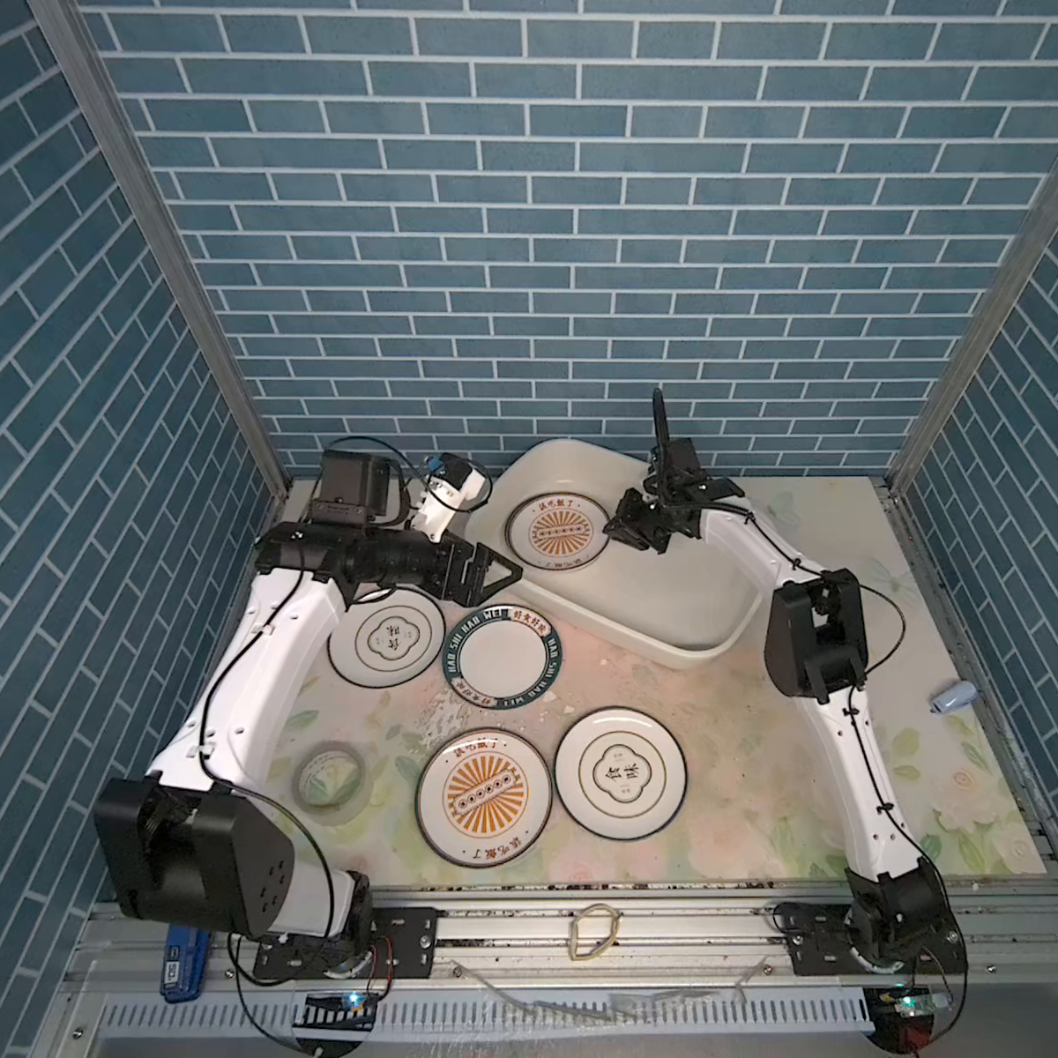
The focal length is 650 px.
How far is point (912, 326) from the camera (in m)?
1.02
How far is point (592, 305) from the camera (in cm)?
99.0
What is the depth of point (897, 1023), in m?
0.72
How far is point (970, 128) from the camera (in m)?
0.81
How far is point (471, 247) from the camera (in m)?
0.92
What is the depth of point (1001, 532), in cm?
99.3
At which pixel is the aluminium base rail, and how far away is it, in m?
(1056, 941), 0.776 m
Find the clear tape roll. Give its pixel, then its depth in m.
(331, 781), 0.877 m
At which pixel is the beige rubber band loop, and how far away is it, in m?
(598, 905), 0.800 m
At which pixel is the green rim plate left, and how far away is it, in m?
(498, 656), 0.995 m
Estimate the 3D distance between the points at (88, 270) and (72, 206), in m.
0.07
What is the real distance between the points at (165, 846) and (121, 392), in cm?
62.1
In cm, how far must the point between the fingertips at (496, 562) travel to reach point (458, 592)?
9.5
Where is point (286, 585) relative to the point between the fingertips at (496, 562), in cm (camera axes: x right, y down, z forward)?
-14.2, 0.9, -24.9
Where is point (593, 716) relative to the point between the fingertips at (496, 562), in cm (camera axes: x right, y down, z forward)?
12.1, 22.2, 14.7
